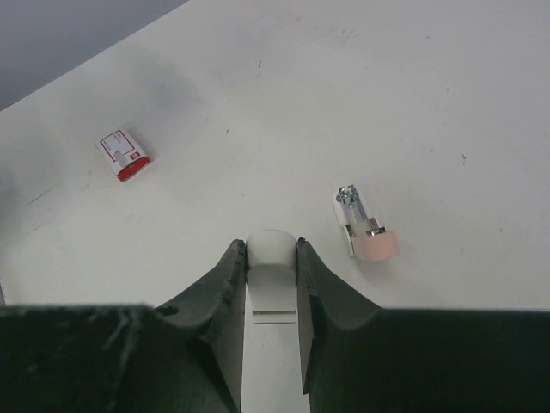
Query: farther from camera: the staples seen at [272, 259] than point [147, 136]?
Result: No.
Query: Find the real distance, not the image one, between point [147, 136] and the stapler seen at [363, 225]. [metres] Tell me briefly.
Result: Between point [147, 136] and the stapler seen at [363, 225], the distance is 0.271 metres.
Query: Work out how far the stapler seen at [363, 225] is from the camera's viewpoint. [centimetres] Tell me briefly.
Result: The stapler seen at [363, 225] has a depth from the camera of 26.2 centimetres.
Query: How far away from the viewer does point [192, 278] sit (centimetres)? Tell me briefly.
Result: The z-distance from the camera to point [192, 278] is 28.8 centimetres.
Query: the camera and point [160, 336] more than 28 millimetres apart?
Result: Yes.
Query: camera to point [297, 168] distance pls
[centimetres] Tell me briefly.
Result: Measured from the camera, point [297, 168] is 32.5 centimetres away.
